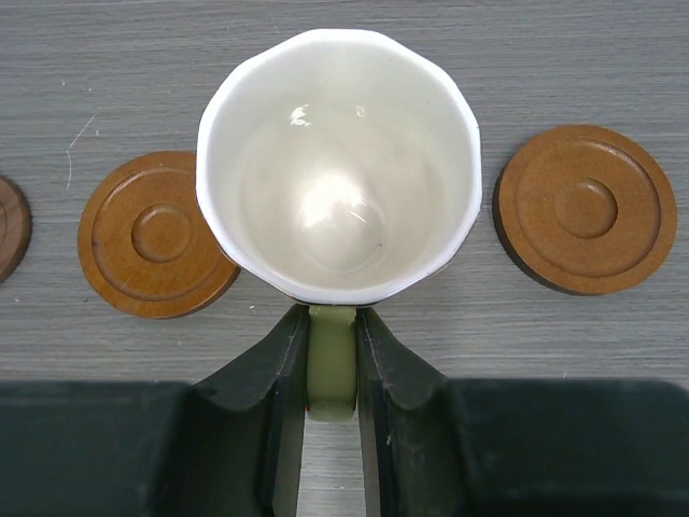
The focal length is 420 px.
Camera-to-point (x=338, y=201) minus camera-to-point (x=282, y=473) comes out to 0.089 meters.
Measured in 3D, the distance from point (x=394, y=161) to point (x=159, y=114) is 0.218 meters.
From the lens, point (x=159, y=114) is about 0.295 meters away.
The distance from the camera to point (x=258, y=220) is 0.142 meters.
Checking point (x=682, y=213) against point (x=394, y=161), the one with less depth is point (x=394, y=161).
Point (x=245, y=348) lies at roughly 0.261 meters from the camera.
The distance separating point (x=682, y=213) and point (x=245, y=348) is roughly 0.290 meters.
